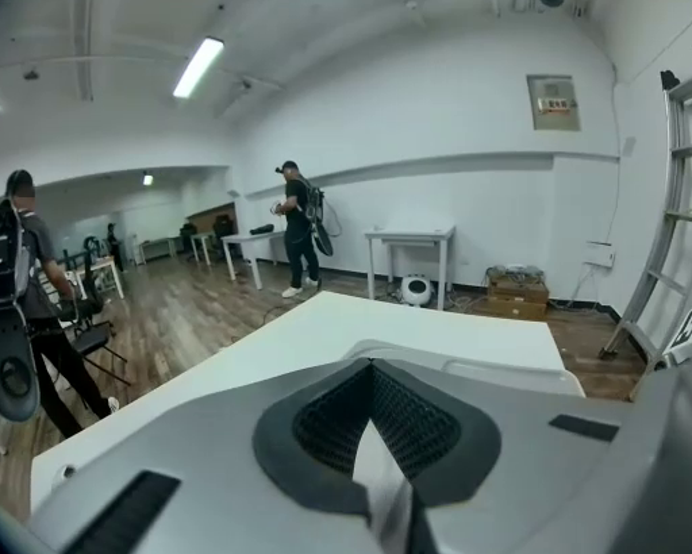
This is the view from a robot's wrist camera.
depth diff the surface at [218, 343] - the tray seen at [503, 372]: 4.9 feet
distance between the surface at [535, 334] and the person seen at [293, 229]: 7.7 feet
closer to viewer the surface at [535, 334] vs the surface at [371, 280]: the surface at [535, 334]
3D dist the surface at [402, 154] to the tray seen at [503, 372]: 7.4 feet
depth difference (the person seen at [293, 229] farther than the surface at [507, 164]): 3.0 feet
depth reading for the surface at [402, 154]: 6.2 feet
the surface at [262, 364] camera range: 1.2 feet
